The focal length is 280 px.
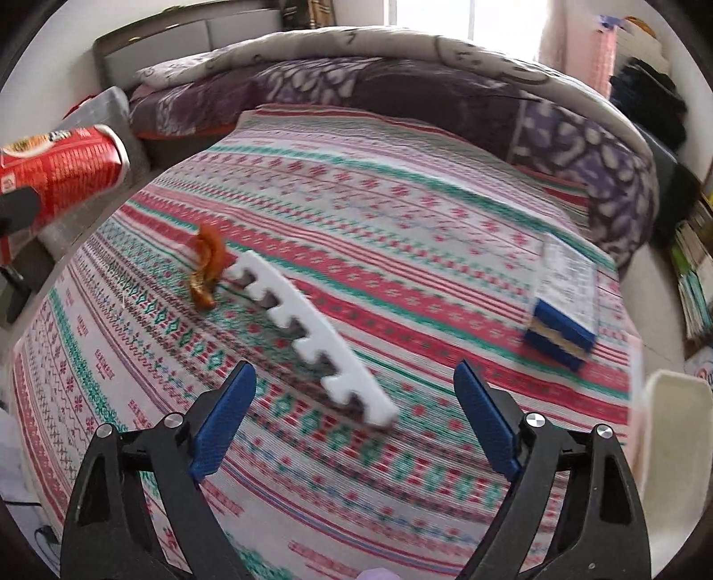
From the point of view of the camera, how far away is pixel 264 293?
168 mm

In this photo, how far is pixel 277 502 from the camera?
105 millimetres

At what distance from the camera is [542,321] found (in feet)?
0.459

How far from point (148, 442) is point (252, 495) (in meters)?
0.083

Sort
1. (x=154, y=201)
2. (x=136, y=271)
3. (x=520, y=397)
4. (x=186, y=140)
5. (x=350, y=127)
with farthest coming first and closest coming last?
(x=186, y=140)
(x=350, y=127)
(x=154, y=201)
(x=136, y=271)
(x=520, y=397)

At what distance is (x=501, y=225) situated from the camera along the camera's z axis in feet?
0.695

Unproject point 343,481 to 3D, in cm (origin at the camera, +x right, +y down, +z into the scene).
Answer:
(-0.6, 9.4, 11.3)

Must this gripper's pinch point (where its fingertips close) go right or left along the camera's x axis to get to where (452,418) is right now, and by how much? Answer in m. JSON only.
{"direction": "right", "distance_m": 0.050}

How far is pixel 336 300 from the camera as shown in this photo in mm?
176

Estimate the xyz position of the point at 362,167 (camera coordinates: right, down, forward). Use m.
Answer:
(0.006, -0.124, 0.256)

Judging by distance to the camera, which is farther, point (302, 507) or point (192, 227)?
point (192, 227)

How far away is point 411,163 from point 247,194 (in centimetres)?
17.3

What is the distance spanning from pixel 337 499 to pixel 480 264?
0.587ft

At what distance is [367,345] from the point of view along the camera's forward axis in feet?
0.518

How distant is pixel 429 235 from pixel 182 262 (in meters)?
0.208

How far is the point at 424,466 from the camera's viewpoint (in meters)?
0.116

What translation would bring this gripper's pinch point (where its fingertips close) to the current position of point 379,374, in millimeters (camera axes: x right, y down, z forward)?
(11, 9, 18)

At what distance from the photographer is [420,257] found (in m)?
0.196

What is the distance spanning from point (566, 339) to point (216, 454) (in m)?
0.189

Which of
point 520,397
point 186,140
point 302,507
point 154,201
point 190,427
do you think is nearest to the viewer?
point 190,427

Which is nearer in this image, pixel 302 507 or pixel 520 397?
pixel 302 507

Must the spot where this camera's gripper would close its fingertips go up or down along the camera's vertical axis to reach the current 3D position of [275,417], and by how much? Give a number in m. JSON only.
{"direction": "down", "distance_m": 0.031}

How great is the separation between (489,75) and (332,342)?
0.473 metres

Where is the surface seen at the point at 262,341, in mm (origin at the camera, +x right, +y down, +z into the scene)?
(-58, 31, 160)

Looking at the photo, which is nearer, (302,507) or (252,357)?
(302,507)

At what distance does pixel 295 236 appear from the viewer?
212 mm

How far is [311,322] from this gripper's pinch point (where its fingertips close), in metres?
0.040
